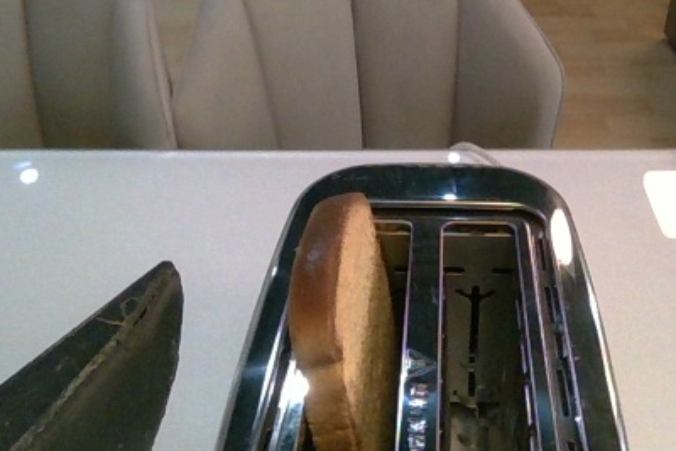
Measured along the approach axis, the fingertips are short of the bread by 9.8 cm.
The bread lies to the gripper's left.
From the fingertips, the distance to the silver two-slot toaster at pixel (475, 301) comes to 27.4 cm.
